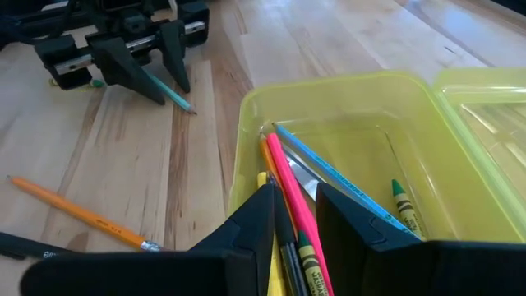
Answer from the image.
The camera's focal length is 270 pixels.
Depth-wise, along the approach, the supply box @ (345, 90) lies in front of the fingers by 12.6cm.
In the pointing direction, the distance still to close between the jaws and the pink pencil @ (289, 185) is 6.4cm.
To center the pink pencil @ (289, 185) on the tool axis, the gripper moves 0.4cm to the right and 3.0cm down.
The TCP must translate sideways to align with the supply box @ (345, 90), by 5.3cm to the right.
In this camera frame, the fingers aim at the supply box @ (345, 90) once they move up.
